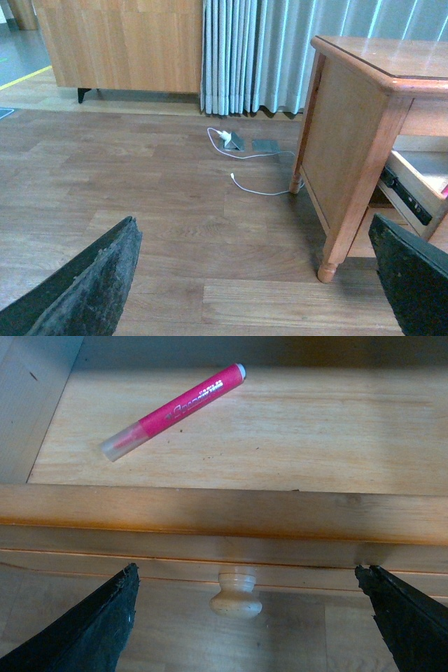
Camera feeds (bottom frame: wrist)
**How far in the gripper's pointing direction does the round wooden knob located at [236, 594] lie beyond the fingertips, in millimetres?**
Around 12 millimetres to go.

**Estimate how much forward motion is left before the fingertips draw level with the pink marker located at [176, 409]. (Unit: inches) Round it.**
Roughly 6 inches.

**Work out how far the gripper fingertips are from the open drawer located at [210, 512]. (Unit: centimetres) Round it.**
The open drawer located at [210, 512] is 3 centimetres away.

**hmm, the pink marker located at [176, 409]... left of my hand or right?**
Left, I think.

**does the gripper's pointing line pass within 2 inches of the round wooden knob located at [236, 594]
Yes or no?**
Yes

